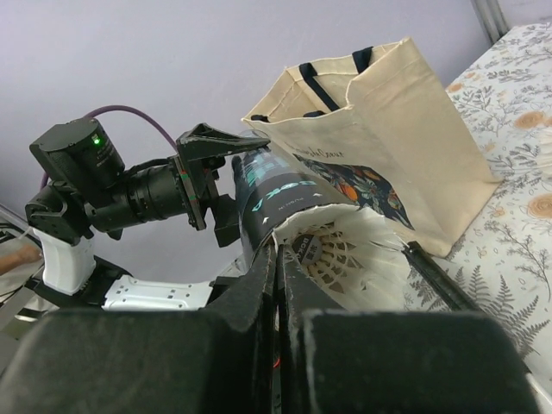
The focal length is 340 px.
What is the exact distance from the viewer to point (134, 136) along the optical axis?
0.677 metres

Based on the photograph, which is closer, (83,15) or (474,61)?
(83,15)

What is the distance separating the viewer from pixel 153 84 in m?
0.644

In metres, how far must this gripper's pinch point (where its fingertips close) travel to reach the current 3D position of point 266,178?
0.070

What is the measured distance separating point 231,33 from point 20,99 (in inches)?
15.82

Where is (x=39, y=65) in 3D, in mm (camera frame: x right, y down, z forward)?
(-423, -256, 588)

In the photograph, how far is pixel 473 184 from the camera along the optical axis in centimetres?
46.5

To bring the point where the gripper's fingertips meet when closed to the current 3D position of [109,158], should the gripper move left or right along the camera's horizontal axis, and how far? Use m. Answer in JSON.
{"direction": "left", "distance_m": 0.167}

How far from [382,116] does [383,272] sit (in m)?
0.290

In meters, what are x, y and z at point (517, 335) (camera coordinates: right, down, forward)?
(0.242, 0.127, 0.339)

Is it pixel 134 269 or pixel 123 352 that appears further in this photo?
pixel 134 269

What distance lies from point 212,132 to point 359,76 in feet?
0.585

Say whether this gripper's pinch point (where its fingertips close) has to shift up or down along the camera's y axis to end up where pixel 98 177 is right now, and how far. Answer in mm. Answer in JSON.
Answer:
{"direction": "up", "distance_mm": 52}

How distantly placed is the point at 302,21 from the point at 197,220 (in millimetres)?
520

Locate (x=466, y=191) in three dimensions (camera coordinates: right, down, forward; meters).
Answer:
(0.259, -0.026, 0.465)

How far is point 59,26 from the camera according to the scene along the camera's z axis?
1.882ft

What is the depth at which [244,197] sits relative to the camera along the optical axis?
0.211 metres

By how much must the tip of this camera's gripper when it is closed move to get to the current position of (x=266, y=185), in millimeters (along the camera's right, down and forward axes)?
(-5, -34, 46)

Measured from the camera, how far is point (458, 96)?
2.232ft

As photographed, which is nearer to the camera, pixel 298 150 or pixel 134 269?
pixel 298 150

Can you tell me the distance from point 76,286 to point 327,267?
1.588ft

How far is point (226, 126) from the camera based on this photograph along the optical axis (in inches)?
27.86

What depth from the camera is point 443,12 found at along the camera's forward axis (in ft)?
2.378

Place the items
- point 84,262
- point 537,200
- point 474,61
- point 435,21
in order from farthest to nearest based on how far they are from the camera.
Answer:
1. point 474,61
2. point 435,21
3. point 84,262
4. point 537,200

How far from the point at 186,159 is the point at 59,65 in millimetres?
468

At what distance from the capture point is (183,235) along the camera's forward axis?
772 mm

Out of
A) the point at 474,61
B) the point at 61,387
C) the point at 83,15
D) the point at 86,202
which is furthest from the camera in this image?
the point at 474,61
